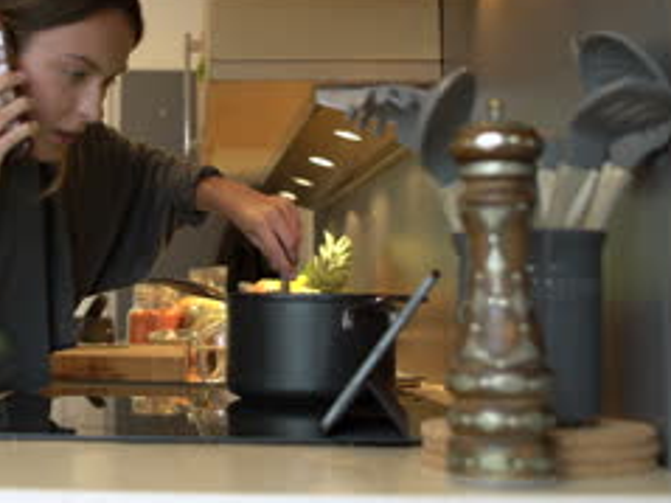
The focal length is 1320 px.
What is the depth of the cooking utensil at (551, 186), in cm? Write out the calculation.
Edges: (555, 134), (547, 225)
Physical size ~ 7.2 cm
Size in pixels = sqrt((555 - 547)**2 + (225 - 134)**2) = 91 px
Distance = focal length * physical size / size in pixels = 1320 * 7.2 / 91 = 104.4 cm
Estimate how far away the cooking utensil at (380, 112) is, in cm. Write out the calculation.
Edges: (315, 90), (418, 140)
Physical size ~ 9.4 cm
Size in pixels = sqrt((418 - 315)**2 + (140 - 90)**2) = 114 px
Distance = focal length * physical size / size in pixels = 1320 * 9.4 / 114 = 108.8 cm
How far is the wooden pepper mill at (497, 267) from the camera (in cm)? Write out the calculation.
Edges: (497, 100), (497, 482)
Physical size ~ 25.1 cm
Size in pixels = 482 - 100 = 382 px
Distance = focal length * physical size / size in pixels = 1320 * 25.1 / 382 = 86.7 cm
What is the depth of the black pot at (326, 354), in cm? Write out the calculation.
Edges: (227, 302), (403, 304)
Physical size ~ 17.7 cm
Size in pixels = sqrt((403 - 227)**2 + (304 - 302)**2) = 176 px
Distance = focal length * physical size / size in pixels = 1320 * 17.7 / 176 = 132.8 cm
